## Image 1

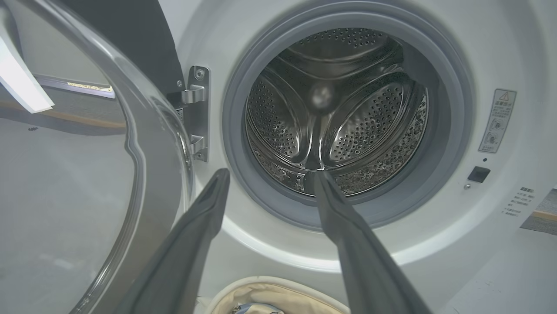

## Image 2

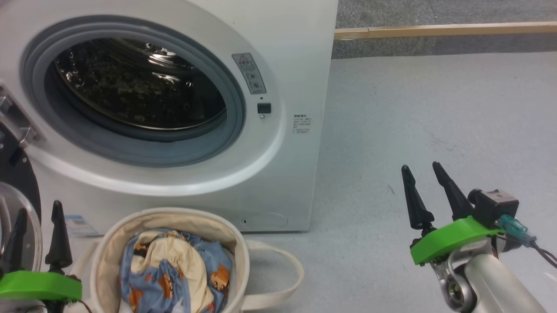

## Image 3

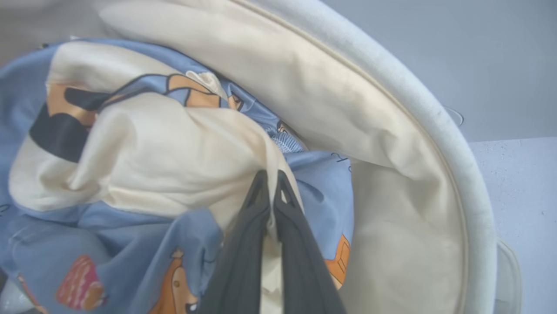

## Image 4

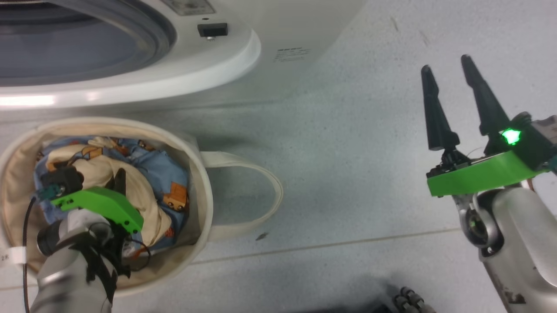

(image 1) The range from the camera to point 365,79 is 0.588 m.
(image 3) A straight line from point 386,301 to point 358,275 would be 0.022 m long.
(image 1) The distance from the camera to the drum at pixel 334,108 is 0.655 m.
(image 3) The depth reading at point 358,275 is 0.152 m.
